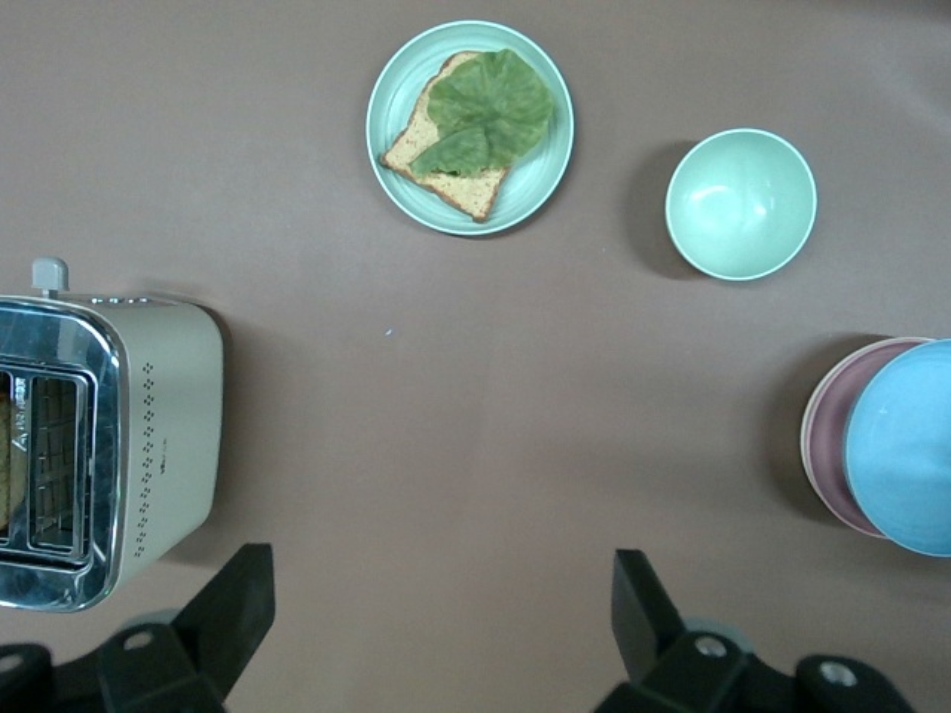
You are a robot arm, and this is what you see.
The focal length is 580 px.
Reply with right or left: which side of the blue plate seen at column 537, row 174 is the toaster on in the image?
Answer:
left
Given a maximum jaw aperture of 0.5m, is the blue plate seen at column 537, row 174 narrow enough to be grasped between the jaws?
Answer:
yep
If the toaster were slid to the blue plate seen at column 537, row 174, which way would it move in the image, down or up?
Answer:
up
